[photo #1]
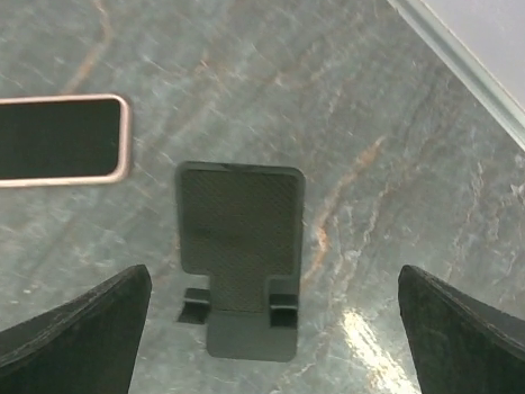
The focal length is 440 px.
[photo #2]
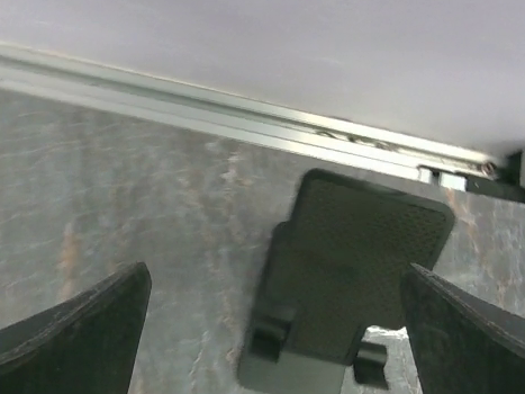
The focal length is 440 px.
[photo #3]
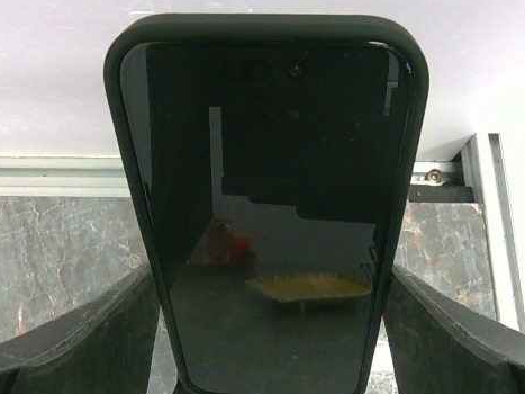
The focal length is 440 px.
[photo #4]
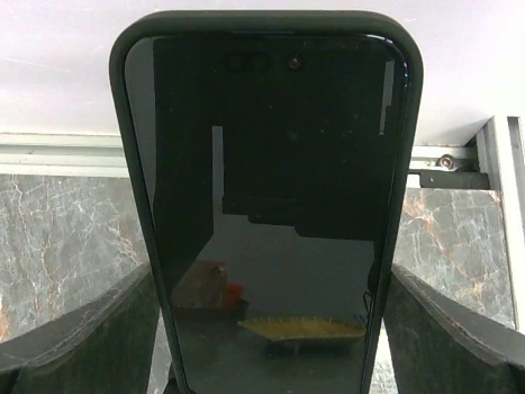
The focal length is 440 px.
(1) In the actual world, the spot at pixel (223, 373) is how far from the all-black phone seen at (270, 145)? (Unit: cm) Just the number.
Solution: 9.7
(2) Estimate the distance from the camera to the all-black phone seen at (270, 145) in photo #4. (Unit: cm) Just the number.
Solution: 10.8
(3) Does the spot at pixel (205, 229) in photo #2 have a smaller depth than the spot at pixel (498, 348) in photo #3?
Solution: no
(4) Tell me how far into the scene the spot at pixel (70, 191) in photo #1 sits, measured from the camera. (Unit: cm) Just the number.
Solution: 37.8
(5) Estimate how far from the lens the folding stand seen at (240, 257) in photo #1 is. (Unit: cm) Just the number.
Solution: 24.6
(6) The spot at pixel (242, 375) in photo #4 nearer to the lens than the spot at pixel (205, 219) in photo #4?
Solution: no
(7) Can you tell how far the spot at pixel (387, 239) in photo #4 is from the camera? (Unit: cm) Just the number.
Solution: 12.2
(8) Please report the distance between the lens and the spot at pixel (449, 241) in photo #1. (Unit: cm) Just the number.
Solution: 34.3
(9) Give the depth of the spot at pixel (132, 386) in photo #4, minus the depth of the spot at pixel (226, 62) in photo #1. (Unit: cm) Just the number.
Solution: -27.7
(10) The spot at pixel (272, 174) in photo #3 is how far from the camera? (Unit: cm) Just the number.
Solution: 11.6
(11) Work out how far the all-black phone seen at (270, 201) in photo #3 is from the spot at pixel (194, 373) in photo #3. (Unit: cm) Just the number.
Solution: 8.9
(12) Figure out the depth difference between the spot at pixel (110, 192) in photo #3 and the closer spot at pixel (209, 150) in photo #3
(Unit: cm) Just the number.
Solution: 22.7
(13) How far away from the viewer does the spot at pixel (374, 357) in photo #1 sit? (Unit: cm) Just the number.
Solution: 32.9
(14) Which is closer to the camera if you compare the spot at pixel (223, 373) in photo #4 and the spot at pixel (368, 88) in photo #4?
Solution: spot at pixel (368, 88) in photo #4
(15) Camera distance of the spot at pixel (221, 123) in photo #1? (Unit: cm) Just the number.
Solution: 38.0
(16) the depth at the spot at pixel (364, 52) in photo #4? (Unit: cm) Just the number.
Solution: 9.5
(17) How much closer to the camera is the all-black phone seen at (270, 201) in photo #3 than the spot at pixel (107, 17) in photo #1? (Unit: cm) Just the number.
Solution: 28.9
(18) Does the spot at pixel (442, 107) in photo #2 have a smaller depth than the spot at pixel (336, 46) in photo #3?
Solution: no
